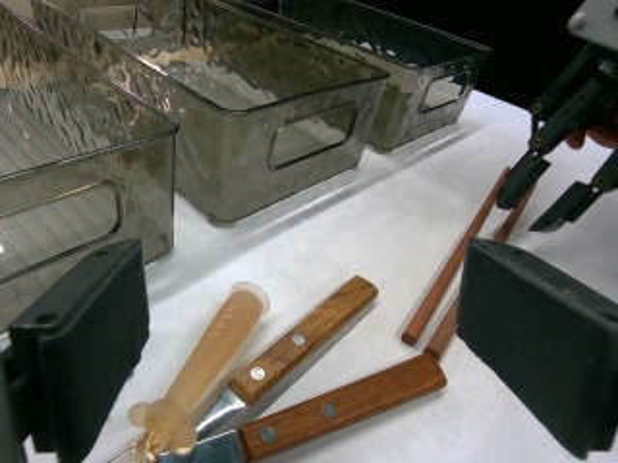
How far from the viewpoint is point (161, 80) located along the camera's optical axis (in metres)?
0.234

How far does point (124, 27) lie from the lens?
39.6 centimetres

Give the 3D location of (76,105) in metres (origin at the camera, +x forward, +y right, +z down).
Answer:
(0.250, -0.146, -0.080)

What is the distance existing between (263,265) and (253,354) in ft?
0.197

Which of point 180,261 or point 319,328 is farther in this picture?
point 180,261

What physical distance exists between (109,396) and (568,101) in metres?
0.312

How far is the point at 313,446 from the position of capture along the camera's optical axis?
0.166 meters

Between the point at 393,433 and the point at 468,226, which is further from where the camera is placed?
the point at 468,226

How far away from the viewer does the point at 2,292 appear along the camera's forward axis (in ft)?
0.513

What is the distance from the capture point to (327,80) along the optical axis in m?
0.344

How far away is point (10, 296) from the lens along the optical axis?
0.160 metres

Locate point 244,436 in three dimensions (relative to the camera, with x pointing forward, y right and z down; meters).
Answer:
(0.152, -0.024, 0.076)

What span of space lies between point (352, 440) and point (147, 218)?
135 mm

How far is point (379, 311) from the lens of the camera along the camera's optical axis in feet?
0.753

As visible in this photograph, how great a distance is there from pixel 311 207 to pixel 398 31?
29.8 centimetres

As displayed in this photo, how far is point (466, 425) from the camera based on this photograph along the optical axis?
0.188 m

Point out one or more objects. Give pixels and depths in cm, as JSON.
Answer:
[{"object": "amber plastic tube", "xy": [213, 348], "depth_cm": 17.2}, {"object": "chopsticks", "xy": [450, 269], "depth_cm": 26.4}]
